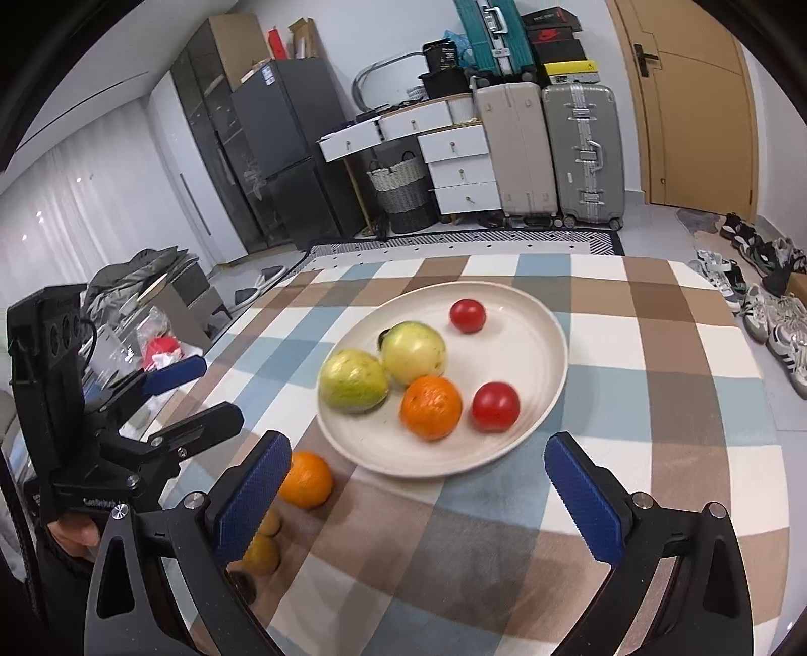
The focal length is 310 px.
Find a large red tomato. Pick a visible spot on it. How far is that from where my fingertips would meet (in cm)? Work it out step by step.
Where the fingertips would meet: at (420, 434), depth ≈ 12.9 cm
Large red tomato: at (497, 406), depth ≈ 18.0 cm
Ahead = object depth − fingertip depth = 18.0 − 12.9 = 5.1 cm
Right of the fingertips ≈ 4.7 cm
Down from the fingertips ≈ -0.2 cm
Straight-line distance = √(ahead² + right² + down²) = √(5.1² + 4.7² + (-0.2)²) = 6.9 cm
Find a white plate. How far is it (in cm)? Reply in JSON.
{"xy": [522, 349], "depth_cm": 23.8}
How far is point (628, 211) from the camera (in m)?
1.355
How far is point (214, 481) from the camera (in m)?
0.225
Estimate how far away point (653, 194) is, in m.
1.327
